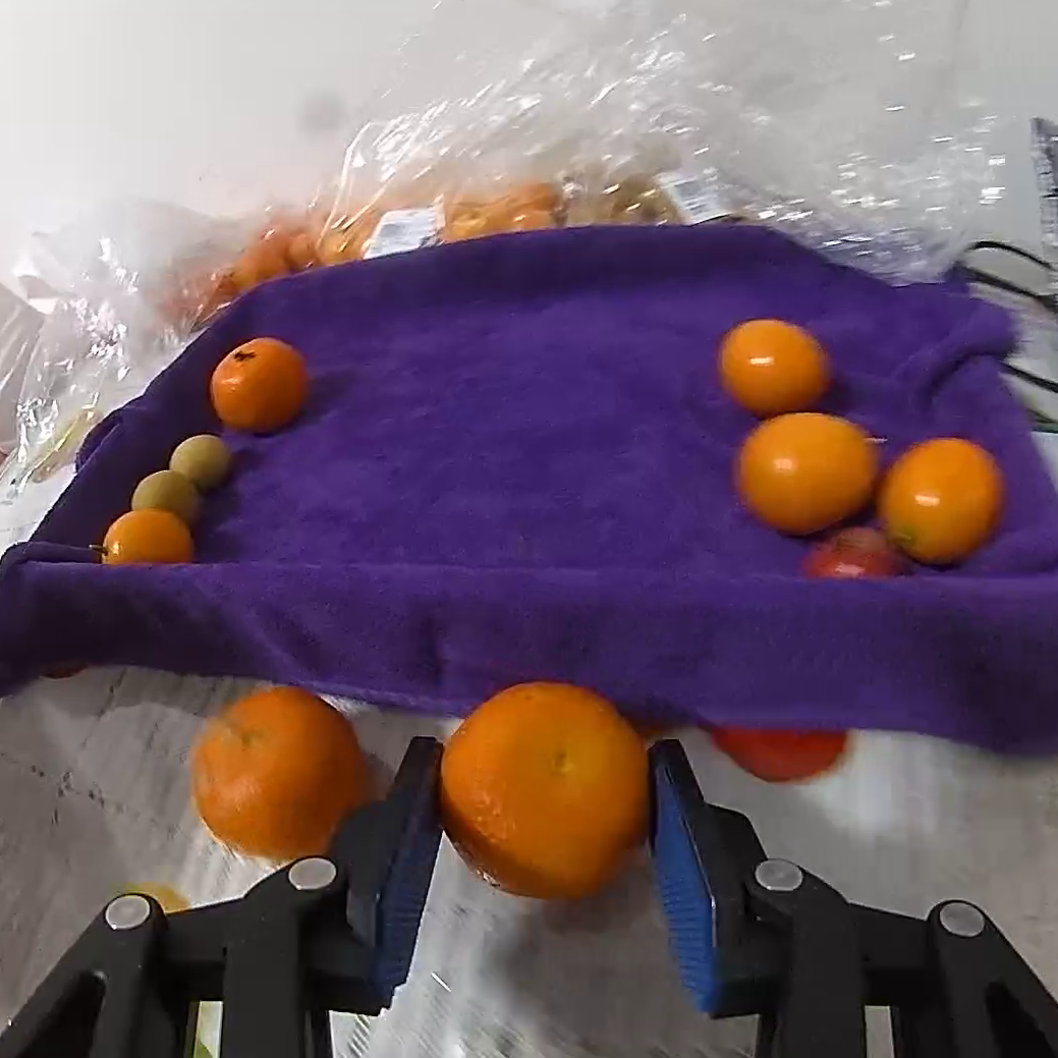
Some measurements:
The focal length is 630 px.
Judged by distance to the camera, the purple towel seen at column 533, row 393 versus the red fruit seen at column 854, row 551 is farther.
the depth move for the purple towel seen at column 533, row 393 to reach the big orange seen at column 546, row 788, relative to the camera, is closer
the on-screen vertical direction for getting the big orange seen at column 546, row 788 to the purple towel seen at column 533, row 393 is up
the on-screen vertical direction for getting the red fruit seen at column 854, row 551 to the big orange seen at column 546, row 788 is down
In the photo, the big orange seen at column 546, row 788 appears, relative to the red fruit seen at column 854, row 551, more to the left.
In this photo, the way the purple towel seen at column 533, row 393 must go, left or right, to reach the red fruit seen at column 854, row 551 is right.
